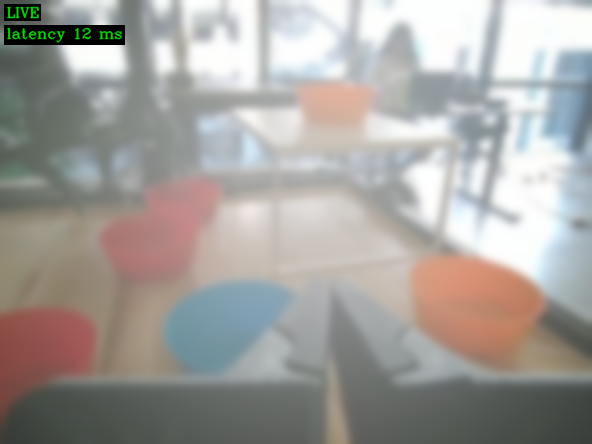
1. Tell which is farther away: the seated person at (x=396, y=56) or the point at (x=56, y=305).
seated person at (x=396, y=56)
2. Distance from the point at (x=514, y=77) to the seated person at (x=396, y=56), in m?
1.656
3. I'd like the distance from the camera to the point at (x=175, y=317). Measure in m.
0.333
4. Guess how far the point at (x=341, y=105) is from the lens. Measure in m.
0.540
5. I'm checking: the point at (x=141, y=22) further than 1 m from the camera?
No.
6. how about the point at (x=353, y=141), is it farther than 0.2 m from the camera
Yes.
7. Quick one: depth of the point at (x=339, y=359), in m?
0.091
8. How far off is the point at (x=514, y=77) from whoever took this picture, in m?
3.829
